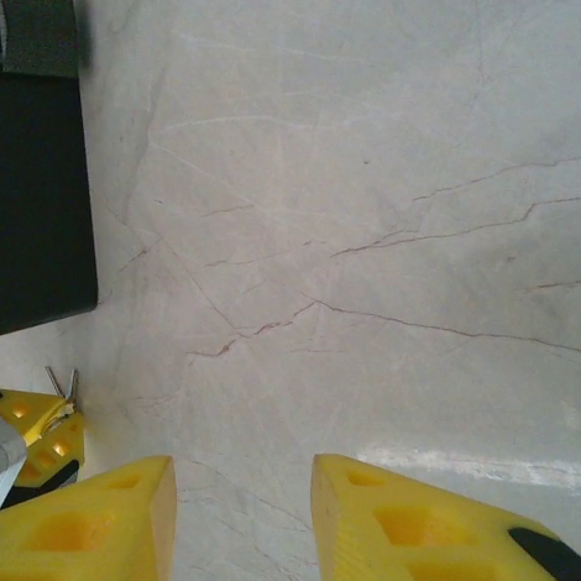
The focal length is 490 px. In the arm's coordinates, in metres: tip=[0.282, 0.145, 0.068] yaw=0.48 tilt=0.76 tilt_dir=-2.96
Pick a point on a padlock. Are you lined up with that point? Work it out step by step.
Padlock: at (33, 33)
Going straight down, the gripper lands at: (384, 382)
Error right in the picture ≈ -0.128 m
Error up in the picture ≈ 0.107 m
Picture right, in the arm's axes = (cos(yaw), sin(yaw)) = (cos(0.48), sin(0.48)) = (0.887, 0.462)
Picture up, in the arm's axes = (-sin(yaw), cos(yaw)) = (-0.462, 0.887)
Move = error right × picture right + error up × picture up = -0.128 × (0.887, 0.462) + 0.107 × (-0.462, 0.887) = (-0.163, 0.036) m
Goal = tip + move = (0.282, 0.145) + (-0.163, 0.036) = (0.119, 0.181) m
Length of the move = √((-0.163)² + 0.036²) = 0.167 m
Lined up (within 0.02 m)? 0.167 ≥ 0.02, so no
